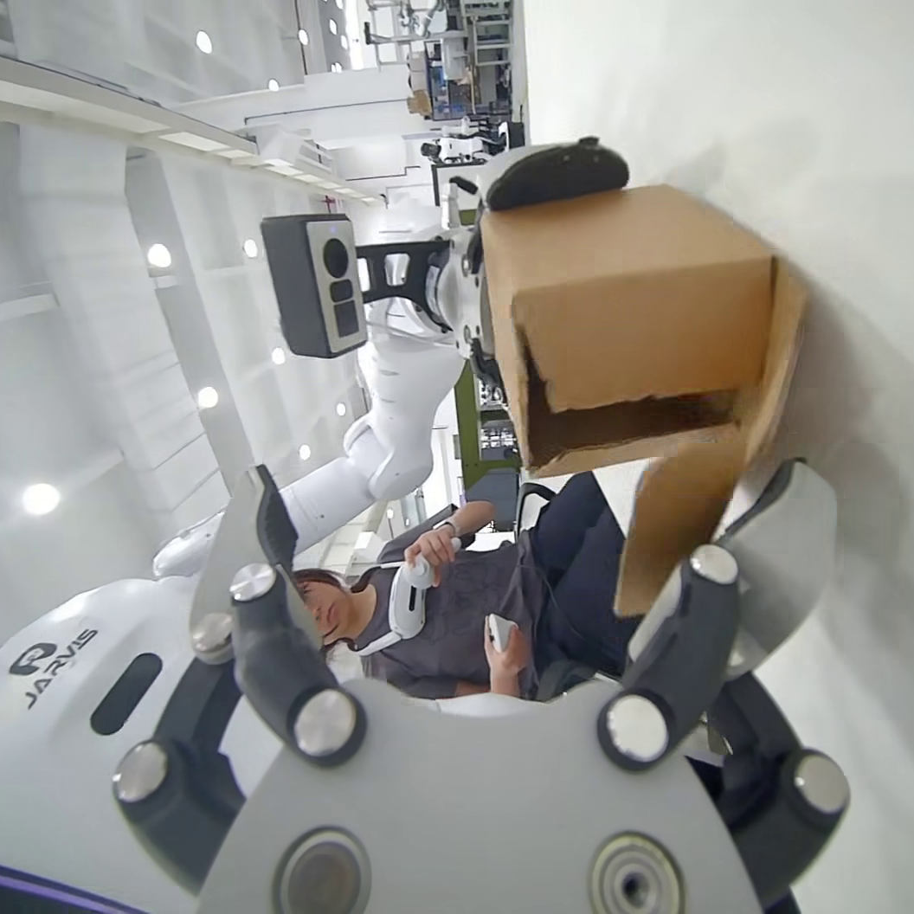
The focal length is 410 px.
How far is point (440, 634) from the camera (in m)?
0.902
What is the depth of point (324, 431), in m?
6.834
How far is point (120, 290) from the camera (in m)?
4.170
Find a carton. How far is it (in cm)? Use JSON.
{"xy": [647, 325], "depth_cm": 11.7}
